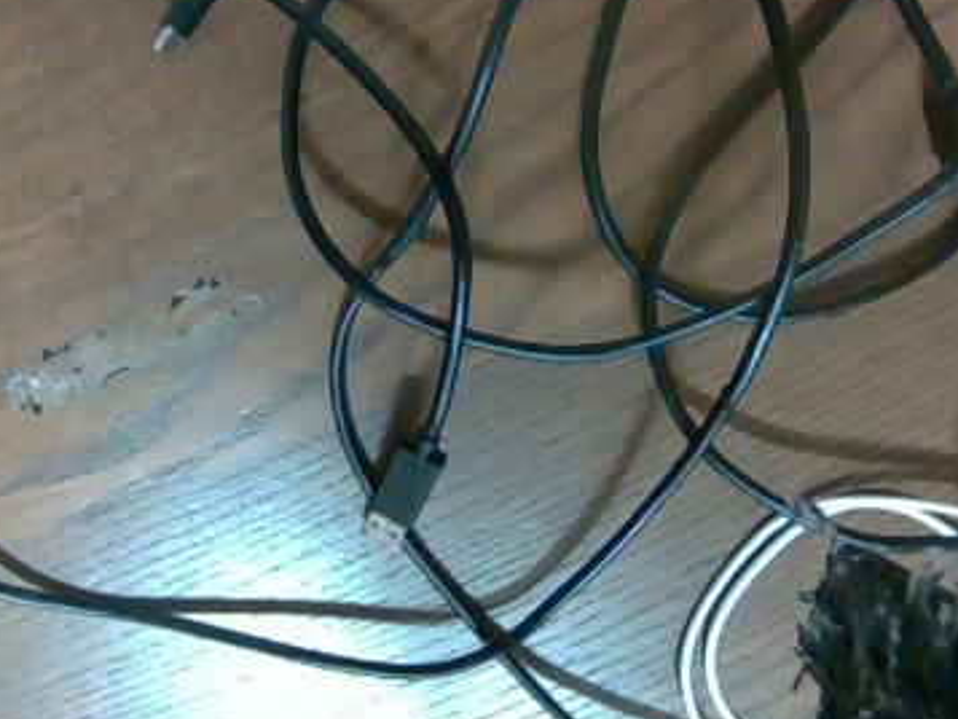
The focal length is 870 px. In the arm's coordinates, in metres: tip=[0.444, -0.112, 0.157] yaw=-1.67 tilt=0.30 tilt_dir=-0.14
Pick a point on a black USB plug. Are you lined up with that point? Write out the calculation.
Black USB plug: pixel (414, 465)
Going straight down, the gripper lands at: (353, 378)
Error right in the image ≈ 0.018 m
Error up in the image ≈ -0.024 m
Image right, in the arm's axes = (cos(yaw), sin(yaw)) = (cos(-1.67), sin(-1.67)) = (-0.099, -0.995)
Image up, in the arm's axes = (-sin(yaw), cos(yaw)) = (0.995, -0.099)
Move = error right × image right + error up × image up = 0.018 × (-0.099, -0.995) + (-0.024) × (0.995, -0.099) = (-0.026, -0.016) m
Target = tip + move = (0.444, -0.112) + (-0.026, -0.016) = (0.418, -0.128) m
Distance to move = √((-0.026)² + (-0.016)²) = 0.031 m
Lined up (within 0.02 m)? 0.031 ≥ 0.02, so no
